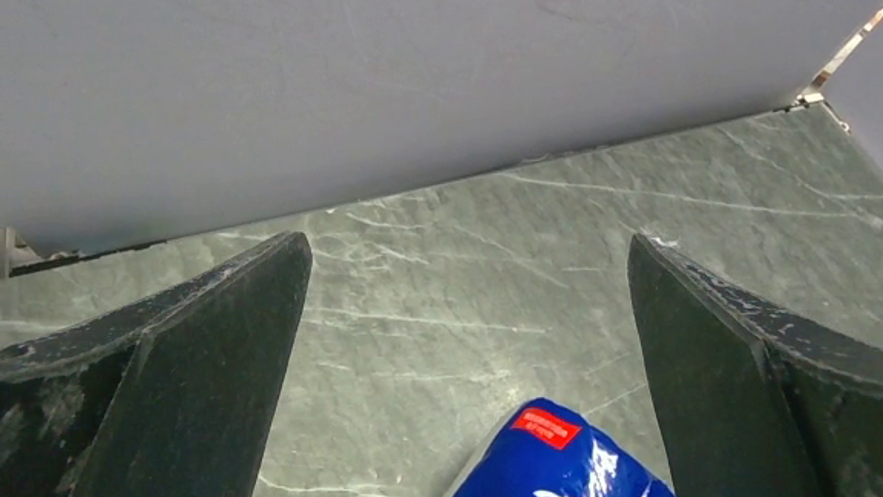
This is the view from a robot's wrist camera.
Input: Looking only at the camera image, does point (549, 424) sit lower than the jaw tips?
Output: yes
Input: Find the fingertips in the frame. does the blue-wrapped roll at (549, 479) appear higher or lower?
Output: lower
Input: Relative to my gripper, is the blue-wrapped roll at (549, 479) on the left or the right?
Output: right
